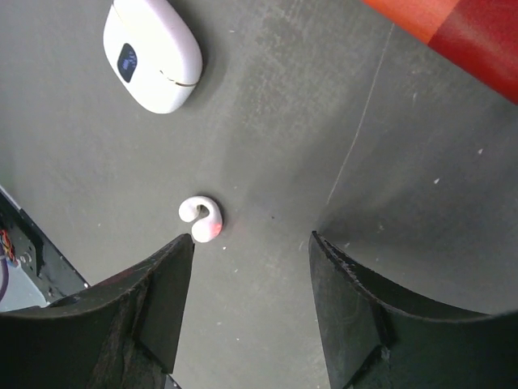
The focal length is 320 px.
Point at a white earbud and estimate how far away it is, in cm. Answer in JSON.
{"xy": [207, 227], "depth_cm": 17.9}
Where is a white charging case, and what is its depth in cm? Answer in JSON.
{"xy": [151, 49], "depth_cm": 13.8}
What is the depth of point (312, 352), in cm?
18.4
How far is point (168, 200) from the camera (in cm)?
20.7
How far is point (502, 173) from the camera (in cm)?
10.4
